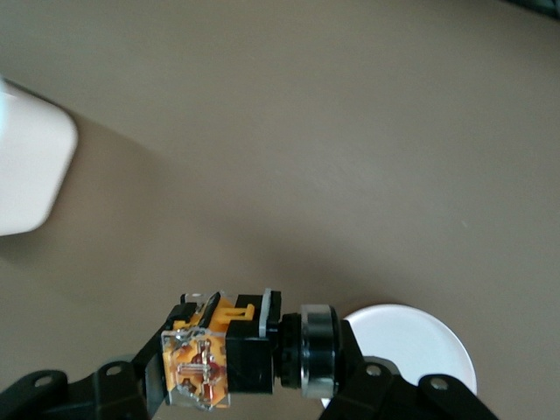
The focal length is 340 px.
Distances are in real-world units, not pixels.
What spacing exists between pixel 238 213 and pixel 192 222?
6.7 centimetres

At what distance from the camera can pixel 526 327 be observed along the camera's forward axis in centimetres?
39.9

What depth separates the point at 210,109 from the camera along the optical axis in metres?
0.468

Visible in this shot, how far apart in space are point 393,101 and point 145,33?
1.187 feet

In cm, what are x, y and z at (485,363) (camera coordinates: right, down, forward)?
(24.6, 18.5, 40.7)

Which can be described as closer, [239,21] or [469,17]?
[469,17]

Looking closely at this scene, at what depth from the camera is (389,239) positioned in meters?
0.427

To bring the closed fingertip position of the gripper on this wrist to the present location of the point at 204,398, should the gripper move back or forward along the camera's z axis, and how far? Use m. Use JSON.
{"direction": "back", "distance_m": 0.039}

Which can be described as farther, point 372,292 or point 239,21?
point 239,21

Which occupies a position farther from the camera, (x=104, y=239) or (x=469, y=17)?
(x=104, y=239)

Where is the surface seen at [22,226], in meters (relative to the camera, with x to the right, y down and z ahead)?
(-0.356, 0.020, 0.459)

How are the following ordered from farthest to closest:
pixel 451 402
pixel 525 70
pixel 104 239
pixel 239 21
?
pixel 104 239, pixel 239 21, pixel 525 70, pixel 451 402

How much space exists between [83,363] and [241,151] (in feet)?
1.290

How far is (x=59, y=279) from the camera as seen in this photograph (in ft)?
1.665

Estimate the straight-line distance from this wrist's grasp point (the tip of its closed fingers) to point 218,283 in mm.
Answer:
313

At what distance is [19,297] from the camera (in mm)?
519

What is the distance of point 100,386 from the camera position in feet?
0.340

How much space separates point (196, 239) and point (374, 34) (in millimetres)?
359

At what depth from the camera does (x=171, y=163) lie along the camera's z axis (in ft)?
1.568

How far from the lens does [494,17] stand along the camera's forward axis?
406mm

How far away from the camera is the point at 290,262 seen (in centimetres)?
44.9

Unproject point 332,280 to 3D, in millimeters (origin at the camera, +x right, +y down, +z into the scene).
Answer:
(66, 90, 440)

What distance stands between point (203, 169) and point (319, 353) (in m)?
0.386

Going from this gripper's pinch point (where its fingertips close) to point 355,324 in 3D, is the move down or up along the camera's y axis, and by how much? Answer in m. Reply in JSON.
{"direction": "down", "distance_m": 0.084}

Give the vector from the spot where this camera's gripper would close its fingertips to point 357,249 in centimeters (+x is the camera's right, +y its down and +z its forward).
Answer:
(10.7, -1.1, 27.1)

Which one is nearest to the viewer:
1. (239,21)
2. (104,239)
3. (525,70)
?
(525,70)

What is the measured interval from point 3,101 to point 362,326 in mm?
492
